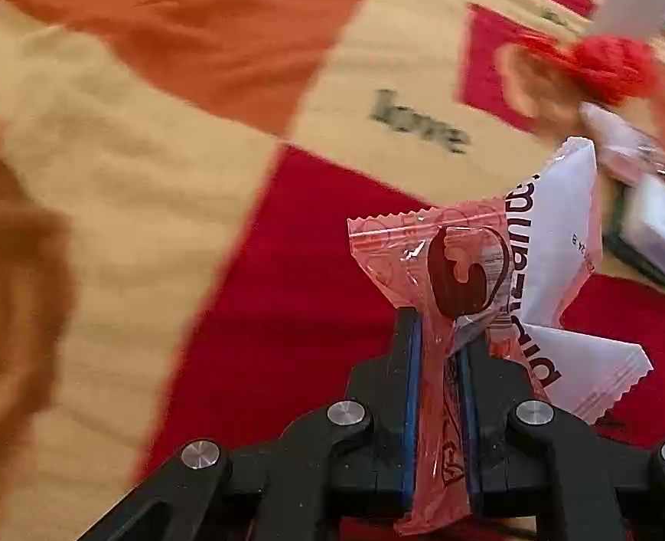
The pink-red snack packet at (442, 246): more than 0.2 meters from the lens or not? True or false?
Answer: False.
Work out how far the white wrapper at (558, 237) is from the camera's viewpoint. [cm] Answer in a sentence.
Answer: The depth of the white wrapper at (558, 237) is 11.5 centimeters.
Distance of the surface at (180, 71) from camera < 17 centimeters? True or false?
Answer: False.
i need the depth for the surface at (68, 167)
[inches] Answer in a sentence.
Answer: From where the picture was taken, the surface at (68, 167) is about 7.1 inches away.
